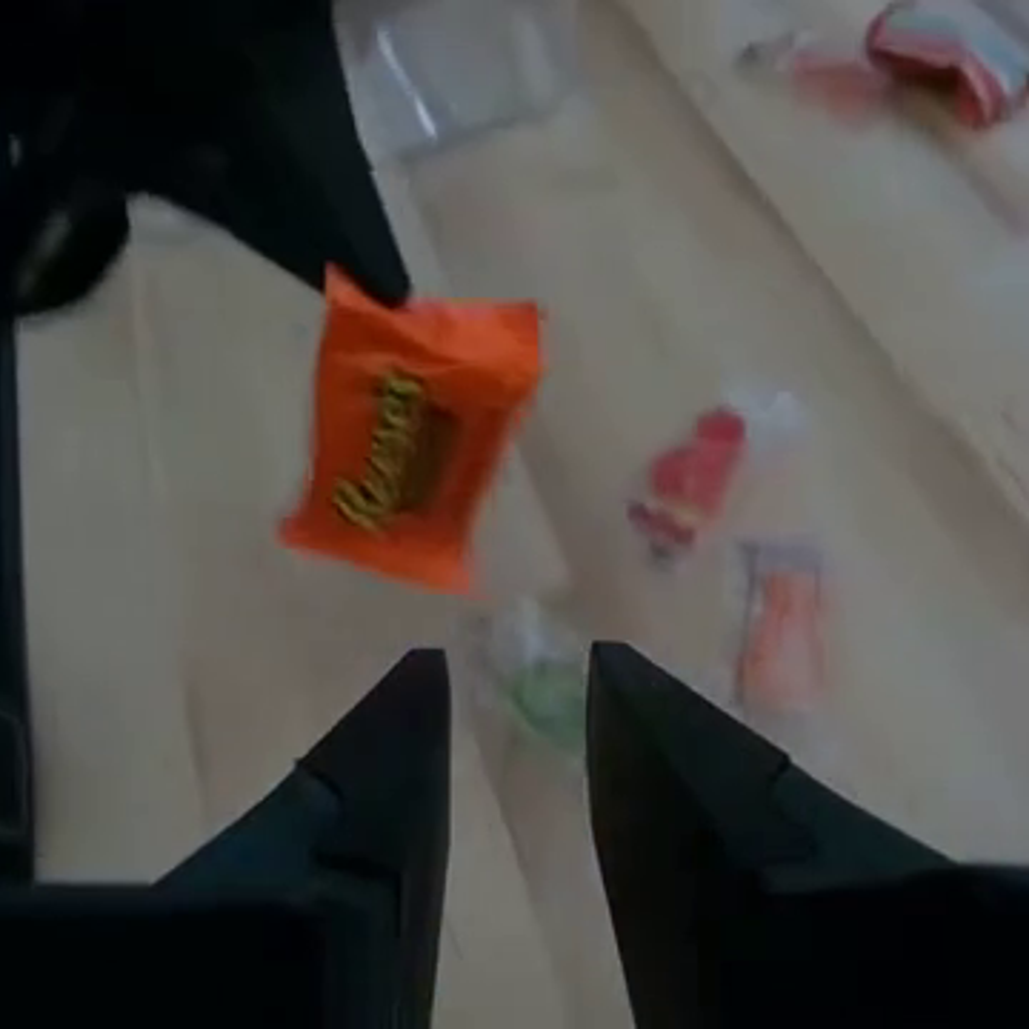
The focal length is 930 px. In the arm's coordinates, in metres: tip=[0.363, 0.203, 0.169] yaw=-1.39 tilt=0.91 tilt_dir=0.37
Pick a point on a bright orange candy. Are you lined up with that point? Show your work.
Bright orange candy: at (413, 430)
Where the gripper would land if lowered straight down: (590, 902)
Gap right in the picture: about -0.025 m
Gap up in the picture: about 0.087 m
Picture right, in the arm's axes = (cos(yaw), sin(yaw)) = (cos(-1.39), sin(-1.39)) = (0.180, -0.984)
Picture up, in the arm's axes = (-sin(yaw), cos(yaw)) = (0.984, 0.180)
Move = gap right * picture right + gap up * picture up = -0.025 * (0.180, -0.984) + 0.087 * (0.984, 0.180) = (0.081, 0.040) m
New position = tip + move = (0.363, 0.203) + (0.081, 0.040) = (0.444, 0.243) m
Length of the move = sqrt(0.081^2 + 0.040^2) = 0.090 m
Lined up (within 0.02 m)? 0.090 >= 0.02, so no
